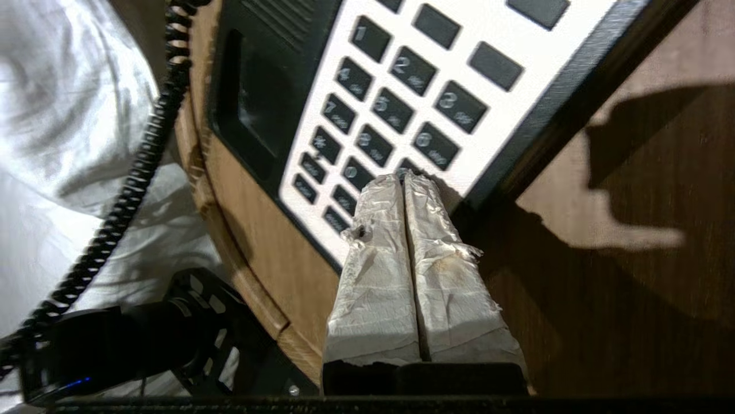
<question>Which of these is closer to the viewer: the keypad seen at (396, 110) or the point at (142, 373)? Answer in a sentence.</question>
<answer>Of the keypad seen at (396, 110) and the point at (142, 373), the shallower in depth is the keypad seen at (396, 110).</answer>
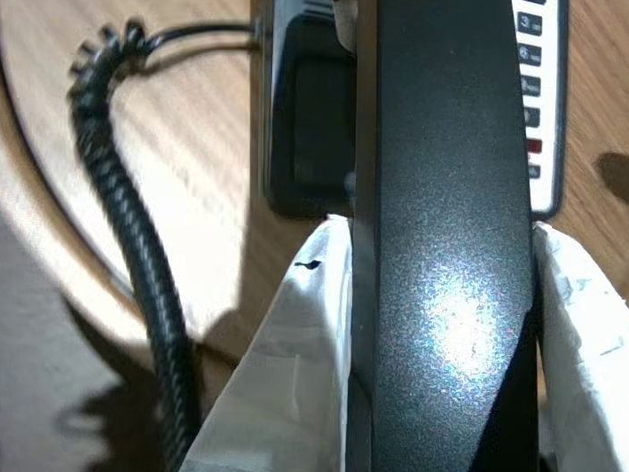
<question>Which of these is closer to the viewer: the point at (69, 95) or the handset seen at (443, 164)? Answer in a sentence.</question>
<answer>Of the point at (69, 95) and the handset seen at (443, 164), the shallower in depth is the handset seen at (443, 164).</answer>
